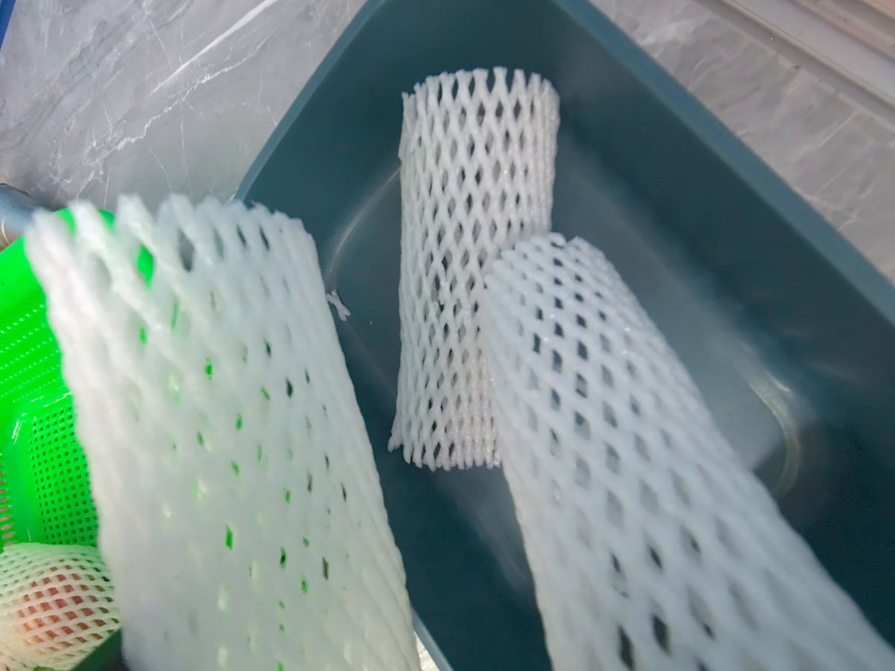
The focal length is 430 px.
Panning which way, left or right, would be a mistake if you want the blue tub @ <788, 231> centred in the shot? left
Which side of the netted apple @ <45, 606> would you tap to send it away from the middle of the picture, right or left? right
